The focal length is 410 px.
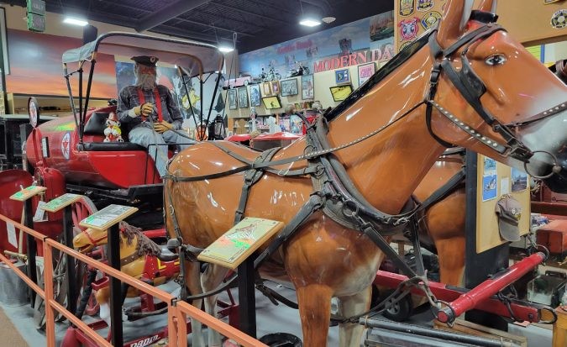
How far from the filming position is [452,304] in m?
1.91

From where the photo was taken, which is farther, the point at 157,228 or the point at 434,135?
the point at 157,228

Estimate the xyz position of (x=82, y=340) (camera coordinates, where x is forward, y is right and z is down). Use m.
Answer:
(2.79, -1.36, 1.14)

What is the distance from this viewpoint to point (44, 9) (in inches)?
250

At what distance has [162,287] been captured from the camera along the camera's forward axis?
4688 millimetres

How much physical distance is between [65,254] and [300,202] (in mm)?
2639

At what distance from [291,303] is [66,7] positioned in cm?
1163

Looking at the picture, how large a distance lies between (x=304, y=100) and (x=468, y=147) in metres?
6.70

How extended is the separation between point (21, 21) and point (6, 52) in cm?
102

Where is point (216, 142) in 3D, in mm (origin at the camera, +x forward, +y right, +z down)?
(2609, -428, -198)

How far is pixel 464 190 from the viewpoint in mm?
2730

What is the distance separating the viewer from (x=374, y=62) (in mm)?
6918

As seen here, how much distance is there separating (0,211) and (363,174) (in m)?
4.77

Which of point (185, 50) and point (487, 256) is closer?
point (487, 256)

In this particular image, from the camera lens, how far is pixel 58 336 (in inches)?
137

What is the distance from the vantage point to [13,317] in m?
3.88

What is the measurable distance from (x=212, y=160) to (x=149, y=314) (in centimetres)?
174

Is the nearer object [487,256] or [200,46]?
[487,256]

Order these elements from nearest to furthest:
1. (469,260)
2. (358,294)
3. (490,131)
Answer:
(490,131), (358,294), (469,260)

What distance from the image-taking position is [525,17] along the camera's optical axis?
8.27ft

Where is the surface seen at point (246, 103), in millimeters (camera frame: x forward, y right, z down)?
(9148, -825, -1556)

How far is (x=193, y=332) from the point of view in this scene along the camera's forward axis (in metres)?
2.80

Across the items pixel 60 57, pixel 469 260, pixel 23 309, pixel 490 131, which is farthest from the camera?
pixel 60 57
